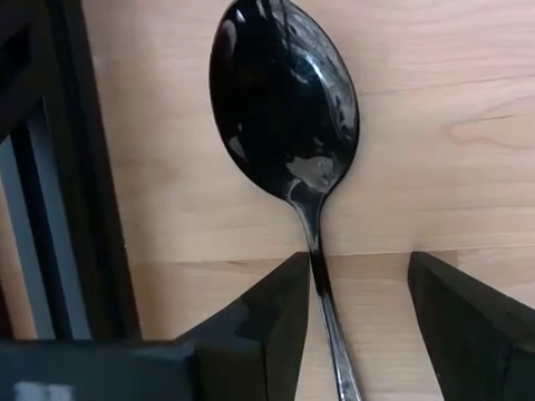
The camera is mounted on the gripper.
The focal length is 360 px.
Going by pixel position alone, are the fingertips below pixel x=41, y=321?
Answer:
no
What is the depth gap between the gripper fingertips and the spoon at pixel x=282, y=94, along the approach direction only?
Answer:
0.2 in
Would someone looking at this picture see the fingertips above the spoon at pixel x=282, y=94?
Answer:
no
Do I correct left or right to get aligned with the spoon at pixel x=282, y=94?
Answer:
left
